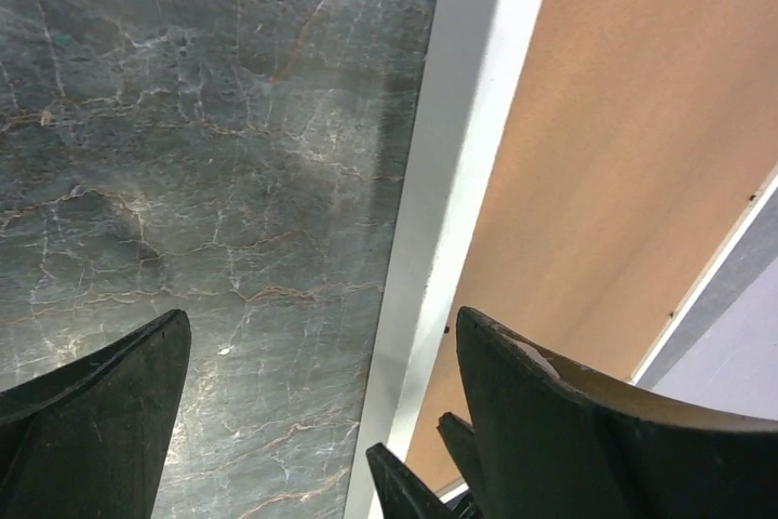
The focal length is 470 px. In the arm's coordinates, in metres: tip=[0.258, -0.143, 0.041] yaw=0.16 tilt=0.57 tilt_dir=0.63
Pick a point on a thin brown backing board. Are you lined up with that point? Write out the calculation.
Thin brown backing board: pixel (639, 150)
Where the gripper would land: (274, 263)
Gap right in the picture ≈ 0.195 m
Gap up in the picture ≈ 0.009 m
Picture right, in the arm's axes = (cos(yaw), sin(yaw)) = (cos(0.16), sin(0.16)) = (0.987, 0.159)
Picture up, in the arm's axes = (-sin(yaw), cos(yaw)) = (-0.159, 0.987)
Move = gap right × picture right + gap up × picture up = 0.195 × (0.987, 0.159) + 0.009 × (-0.159, 0.987) = (0.191, 0.040) m
New position = tip + move = (0.258, -0.143) + (0.191, 0.040) = (0.449, -0.103) m
Length of the move = √(0.191² + 0.040²) = 0.195 m
Lined up (within 0.02 m)? 0.195 ≥ 0.02, so no
